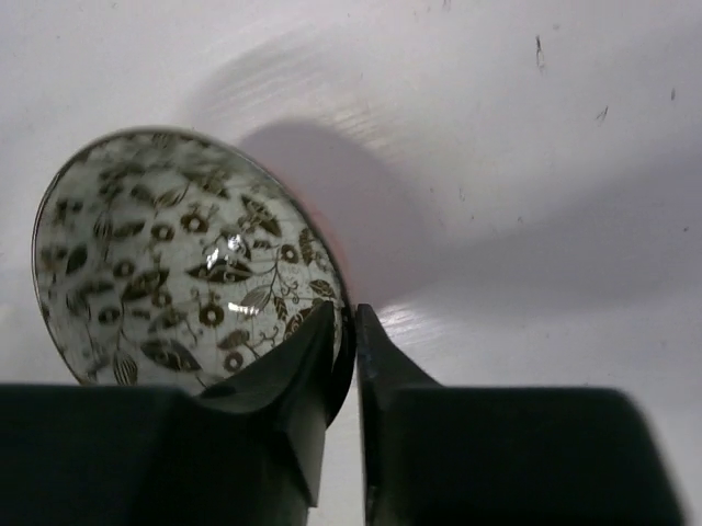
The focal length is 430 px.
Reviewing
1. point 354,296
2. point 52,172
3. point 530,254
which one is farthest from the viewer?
point 52,172

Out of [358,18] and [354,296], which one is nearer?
[358,18]

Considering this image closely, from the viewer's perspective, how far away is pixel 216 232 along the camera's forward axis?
0.560 ft

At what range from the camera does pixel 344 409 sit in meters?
0.20

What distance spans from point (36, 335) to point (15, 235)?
58mm

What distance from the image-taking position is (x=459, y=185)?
0.514 ft

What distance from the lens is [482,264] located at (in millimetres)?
163

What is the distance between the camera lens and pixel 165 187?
154mm

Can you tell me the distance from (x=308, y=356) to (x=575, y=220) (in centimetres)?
10.7

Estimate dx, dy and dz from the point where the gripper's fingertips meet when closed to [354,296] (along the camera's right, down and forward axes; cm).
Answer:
(0.3, -0.4, 3.1)

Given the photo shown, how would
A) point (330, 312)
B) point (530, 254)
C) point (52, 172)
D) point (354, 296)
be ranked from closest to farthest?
point (330, 312)
point (530, 254)
point (354, 296)
point (52, 172)

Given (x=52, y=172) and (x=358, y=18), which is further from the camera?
(x=52, y=172)

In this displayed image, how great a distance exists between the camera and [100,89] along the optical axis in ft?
0.60

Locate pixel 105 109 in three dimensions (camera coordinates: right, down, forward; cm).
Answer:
(-11.0, -6.6, 18.6)

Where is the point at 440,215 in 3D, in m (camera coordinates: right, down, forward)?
(0.030, -0.017, 0.161)

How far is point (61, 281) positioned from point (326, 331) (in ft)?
0.33

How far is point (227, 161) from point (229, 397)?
99mm

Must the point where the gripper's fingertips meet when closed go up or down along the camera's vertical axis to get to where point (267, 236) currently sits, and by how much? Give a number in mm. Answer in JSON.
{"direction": "up", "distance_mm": 28}

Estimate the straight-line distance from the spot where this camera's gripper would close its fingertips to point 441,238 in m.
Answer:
0.05

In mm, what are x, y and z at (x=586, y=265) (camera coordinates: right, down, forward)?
(81, 2, 153)

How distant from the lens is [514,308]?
164mm

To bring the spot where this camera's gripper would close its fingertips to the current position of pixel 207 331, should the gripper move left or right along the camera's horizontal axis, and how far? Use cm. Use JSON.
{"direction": "left", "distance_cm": 6.0}

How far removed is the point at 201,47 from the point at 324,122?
58 millimetres

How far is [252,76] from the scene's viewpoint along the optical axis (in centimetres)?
16.5

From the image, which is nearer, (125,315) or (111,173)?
(111,173)

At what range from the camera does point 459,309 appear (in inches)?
6.69

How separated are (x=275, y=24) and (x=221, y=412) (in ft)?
0.51
